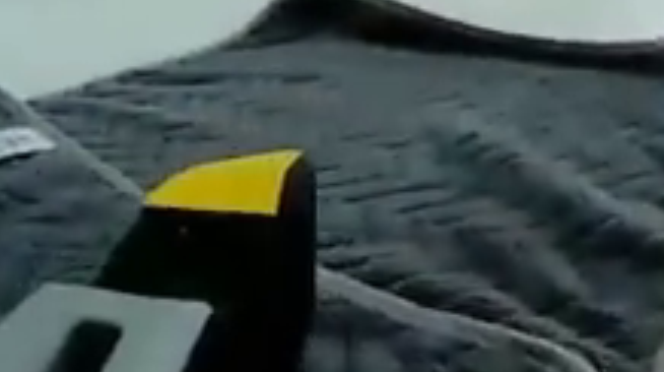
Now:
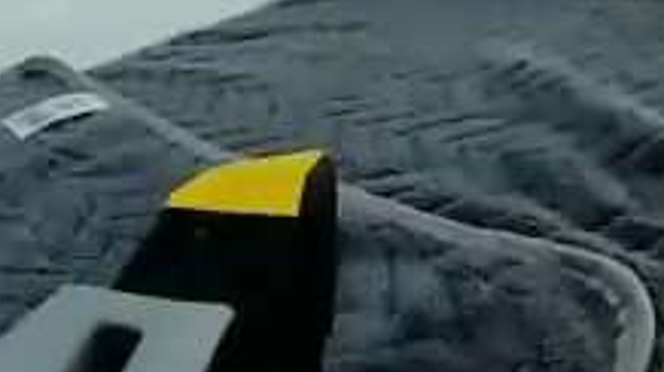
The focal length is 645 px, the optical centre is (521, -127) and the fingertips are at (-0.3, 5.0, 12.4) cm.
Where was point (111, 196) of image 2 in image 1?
[59, 247]
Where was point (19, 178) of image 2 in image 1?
out of view
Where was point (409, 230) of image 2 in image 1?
[362, 307]
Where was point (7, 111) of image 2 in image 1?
out of view
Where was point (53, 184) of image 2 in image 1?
[0, 227]
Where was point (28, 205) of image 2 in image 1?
out of view
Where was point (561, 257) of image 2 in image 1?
[517, 343]
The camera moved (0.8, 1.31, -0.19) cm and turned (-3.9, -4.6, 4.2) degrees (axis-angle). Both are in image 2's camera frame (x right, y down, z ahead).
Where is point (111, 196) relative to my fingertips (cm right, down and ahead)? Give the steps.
Same point in image 1: (59, 247)
Lens distortion: too large to triangulate
Estimated depth ~ 15.8 cm
Right of the camera ~ -13.3 cm
Down from the camera ~ 10.5 cm
Offset = (right, down, depth) - fingertips = (-13.3, 10.5, 15.8) - (-0.3, 5.0, 12.4) = (-13.0, 5.5, 3.4) cm
Between the fingers? no
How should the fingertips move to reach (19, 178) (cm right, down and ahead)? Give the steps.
Same point in image 1: out of view, so can't triangulate
Estimated depth ~ 15.4 cm
Right of the camera ~ -17.5 cm
Down from the camera ~ 10.6 cm
Offset = (right, down, depth) - fingertips = (-17.5, 10.6, 15.4) - (-0.3, 5.0, 12.4) = (-17.2, 5.6, 3.0) cm
Between the fingers? no
